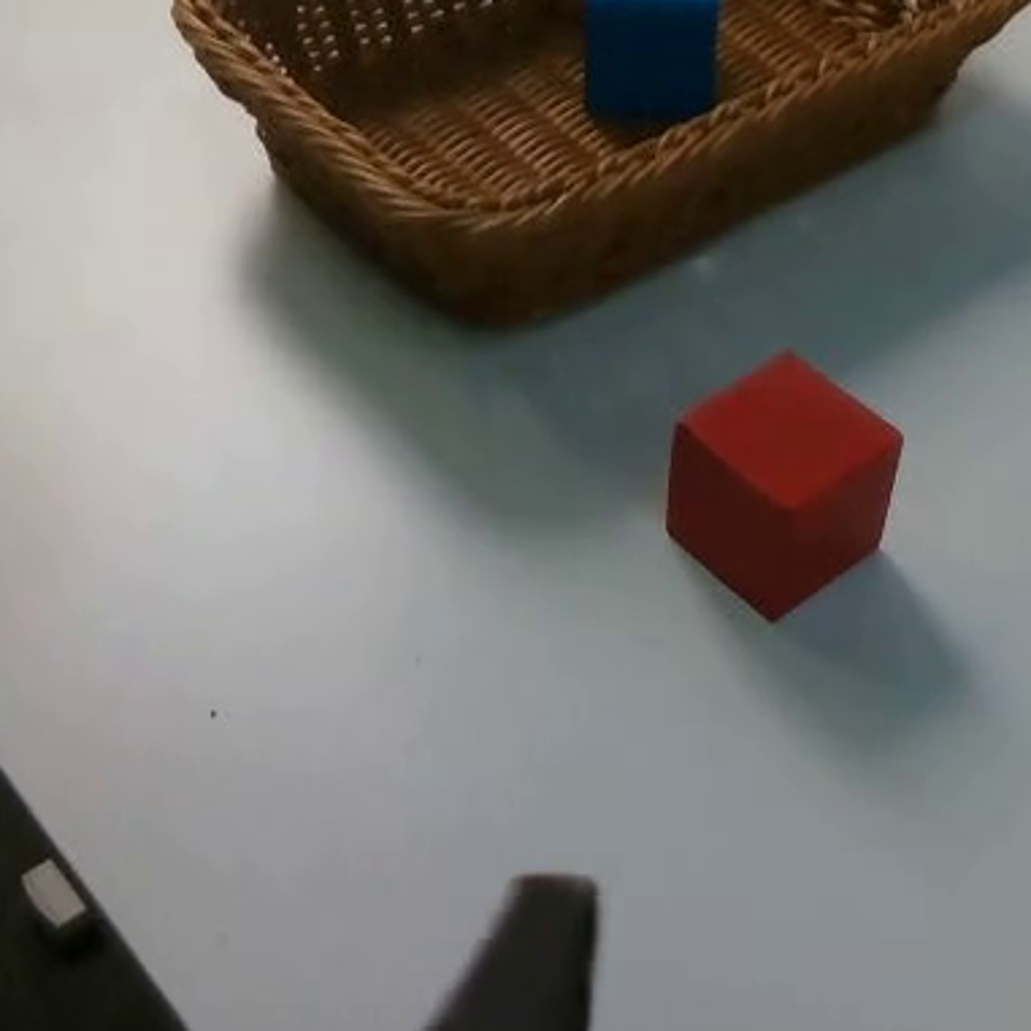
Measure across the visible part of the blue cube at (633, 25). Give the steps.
Real size ≈ 4.9 cm
Endpoints: (585, 25), (715, 25)
Size in the image = 715 − 585 = 130 px
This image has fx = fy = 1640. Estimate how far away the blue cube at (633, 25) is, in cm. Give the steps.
Distance from the camera = focal length × real size / size in the image = 1640 × 4.9 / 130 = 61.8 cm
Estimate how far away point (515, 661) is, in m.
0.487
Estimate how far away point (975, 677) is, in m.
0.490
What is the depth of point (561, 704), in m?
0.477
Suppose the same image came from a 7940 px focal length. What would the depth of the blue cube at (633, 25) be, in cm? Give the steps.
Distance from the camera = focal length × real size / size in the image = 7940 × 4.9 / 130 = 299.3 cm
